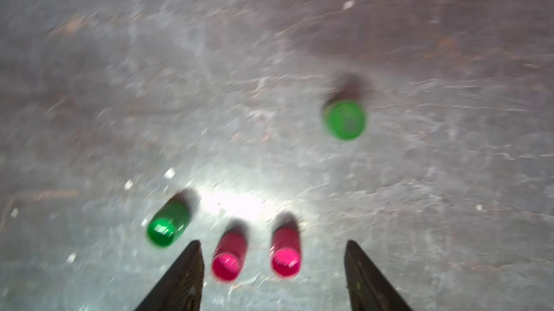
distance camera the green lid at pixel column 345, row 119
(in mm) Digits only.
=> 192
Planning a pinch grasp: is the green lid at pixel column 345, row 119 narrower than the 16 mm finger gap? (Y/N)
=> N
